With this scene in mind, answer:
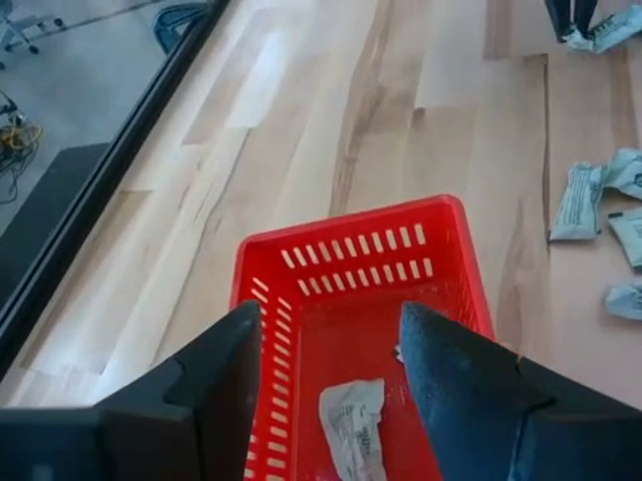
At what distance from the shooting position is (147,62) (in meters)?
2.574

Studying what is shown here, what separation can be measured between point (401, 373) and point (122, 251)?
0.248 metres

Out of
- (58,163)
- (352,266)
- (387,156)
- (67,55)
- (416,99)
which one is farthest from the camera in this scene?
(67,55)

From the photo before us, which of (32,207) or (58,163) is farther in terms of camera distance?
(58,163)

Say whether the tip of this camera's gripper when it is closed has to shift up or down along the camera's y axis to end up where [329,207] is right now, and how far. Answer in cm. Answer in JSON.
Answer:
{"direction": "up", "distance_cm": 4.3}

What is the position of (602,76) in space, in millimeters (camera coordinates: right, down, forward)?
(177, -104, 284)

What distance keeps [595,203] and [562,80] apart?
109 millimetres

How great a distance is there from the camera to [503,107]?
0.976 ft

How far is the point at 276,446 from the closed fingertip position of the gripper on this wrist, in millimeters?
123

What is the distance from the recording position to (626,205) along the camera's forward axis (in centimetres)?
23.1

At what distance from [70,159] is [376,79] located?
2352 mm

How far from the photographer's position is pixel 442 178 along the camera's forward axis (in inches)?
11.07

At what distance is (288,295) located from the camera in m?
0.246

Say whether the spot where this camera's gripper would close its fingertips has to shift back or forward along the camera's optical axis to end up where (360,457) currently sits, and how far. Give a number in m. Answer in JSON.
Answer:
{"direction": "forward", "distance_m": 0.083}

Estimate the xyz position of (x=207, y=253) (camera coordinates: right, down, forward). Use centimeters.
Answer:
(-8.3, 0.9, 31.3)

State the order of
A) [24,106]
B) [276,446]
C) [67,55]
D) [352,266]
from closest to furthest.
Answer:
[276,446], [352,266], [24,106], [67,55]

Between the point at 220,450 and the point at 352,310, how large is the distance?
0.180m

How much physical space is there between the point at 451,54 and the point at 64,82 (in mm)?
3273

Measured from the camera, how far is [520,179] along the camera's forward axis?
26.2 cm

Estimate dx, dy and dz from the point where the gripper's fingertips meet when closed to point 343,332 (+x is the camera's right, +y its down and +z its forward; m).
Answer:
(0.009, 0.030, 0.129)

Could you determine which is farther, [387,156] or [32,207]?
[32,207]

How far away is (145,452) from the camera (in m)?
0.041

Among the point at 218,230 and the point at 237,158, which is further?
the point at 237,158

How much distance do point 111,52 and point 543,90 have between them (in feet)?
10.623

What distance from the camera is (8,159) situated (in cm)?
251.2

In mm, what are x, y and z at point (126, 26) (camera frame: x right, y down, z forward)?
(-1401, -1545, 3021)

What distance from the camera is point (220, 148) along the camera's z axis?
1.248ft
